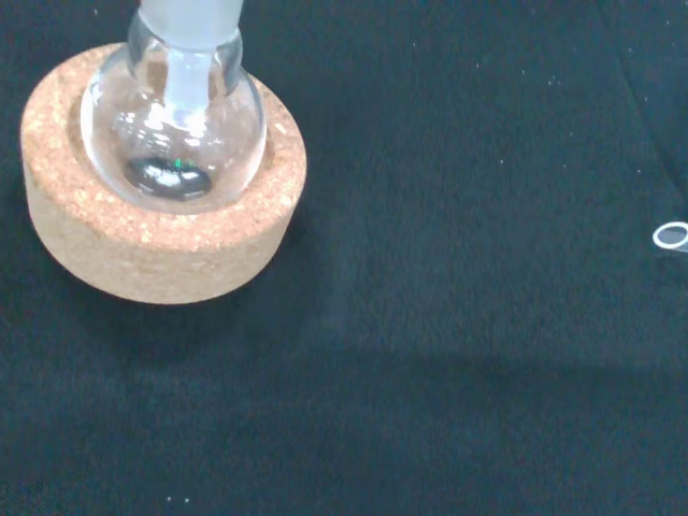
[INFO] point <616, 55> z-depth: 33.7 cm
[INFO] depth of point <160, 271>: 17.0 cm
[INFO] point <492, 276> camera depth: 23.0 cm
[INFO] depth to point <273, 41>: 26.8 cm
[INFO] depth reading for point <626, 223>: 26.6 cm
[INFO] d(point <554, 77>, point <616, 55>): 5.2 cm
